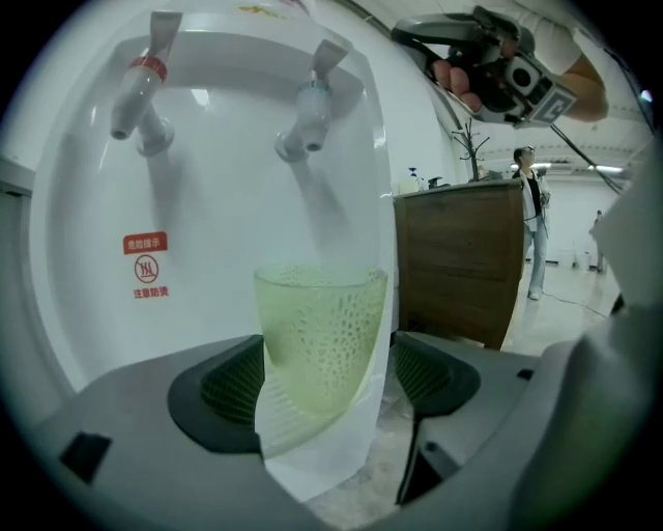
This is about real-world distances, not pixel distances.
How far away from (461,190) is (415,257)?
0.319 metres

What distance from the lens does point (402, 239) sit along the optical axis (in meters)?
0.653

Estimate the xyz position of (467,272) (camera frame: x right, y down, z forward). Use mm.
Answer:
(493, 29, 466)

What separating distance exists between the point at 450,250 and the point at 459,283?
0.131m

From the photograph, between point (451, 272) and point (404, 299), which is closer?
point (451, 272)

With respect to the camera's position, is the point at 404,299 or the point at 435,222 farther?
the point at 404,299

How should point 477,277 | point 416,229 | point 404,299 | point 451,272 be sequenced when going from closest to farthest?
point 477,277 → point 451,272 → point 416,229 → point 404,299

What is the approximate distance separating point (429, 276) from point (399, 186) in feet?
1.423

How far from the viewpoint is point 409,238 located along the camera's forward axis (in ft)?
2.056

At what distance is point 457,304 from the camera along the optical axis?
19.97 inches

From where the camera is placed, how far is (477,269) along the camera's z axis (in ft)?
1.435

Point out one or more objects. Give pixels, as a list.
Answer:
- pale green cup [319,337]
- white water dispenser [208,198]

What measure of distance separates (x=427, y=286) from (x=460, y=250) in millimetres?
202

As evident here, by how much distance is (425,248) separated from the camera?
0.583 metres

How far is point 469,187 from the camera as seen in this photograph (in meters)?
0.405

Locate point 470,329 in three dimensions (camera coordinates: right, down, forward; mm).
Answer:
(539, 254, 466)

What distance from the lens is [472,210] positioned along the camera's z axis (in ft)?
1.363

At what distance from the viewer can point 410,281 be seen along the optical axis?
65.7 cm
